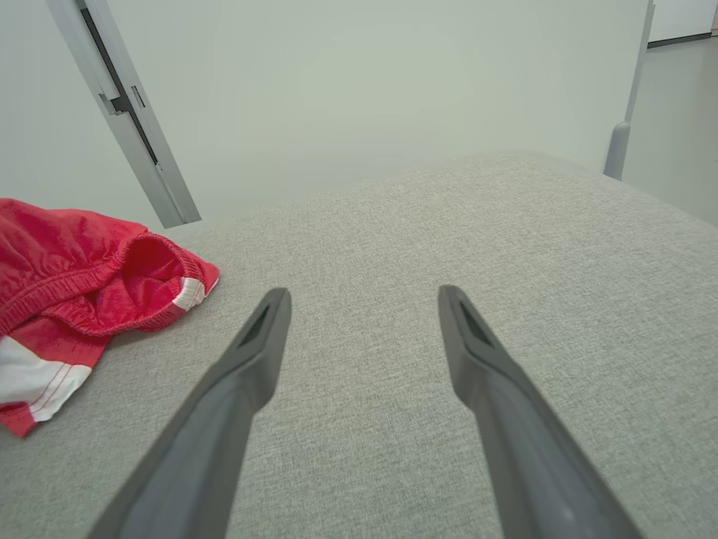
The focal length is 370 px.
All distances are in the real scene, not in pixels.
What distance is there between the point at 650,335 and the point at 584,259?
0.073 metres

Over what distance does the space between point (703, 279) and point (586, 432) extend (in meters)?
0.146

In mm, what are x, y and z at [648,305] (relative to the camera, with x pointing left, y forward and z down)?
(-173, 222, 21)

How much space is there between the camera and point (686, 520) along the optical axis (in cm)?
13.7

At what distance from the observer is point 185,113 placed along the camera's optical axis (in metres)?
0.626

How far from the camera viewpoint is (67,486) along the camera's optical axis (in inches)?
7.10

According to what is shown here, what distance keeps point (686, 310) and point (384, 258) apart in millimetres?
190

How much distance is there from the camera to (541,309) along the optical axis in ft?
0.758

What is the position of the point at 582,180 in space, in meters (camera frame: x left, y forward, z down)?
(-0.220, 0.367, -0.088)

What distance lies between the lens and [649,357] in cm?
19.4

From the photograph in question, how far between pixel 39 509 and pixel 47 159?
662 mm

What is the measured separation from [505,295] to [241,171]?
587 mm

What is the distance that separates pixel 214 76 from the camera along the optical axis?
605 millimetres

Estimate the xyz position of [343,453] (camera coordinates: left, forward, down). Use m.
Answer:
(0.007, 0.178, 0.088)

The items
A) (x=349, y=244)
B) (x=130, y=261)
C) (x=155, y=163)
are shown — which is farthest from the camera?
(x=155, y=163)

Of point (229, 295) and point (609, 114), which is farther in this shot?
point (609, 114)

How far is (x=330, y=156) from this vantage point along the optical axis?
713mm

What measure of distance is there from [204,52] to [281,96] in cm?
13.7

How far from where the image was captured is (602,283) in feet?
0.790

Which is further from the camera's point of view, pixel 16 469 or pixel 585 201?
pixel 585 201

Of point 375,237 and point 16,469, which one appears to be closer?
point 16,469

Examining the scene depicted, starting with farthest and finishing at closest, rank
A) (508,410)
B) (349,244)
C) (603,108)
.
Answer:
(603,108)
(349,244)
(508,410)

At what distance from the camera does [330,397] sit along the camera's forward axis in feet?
0.661
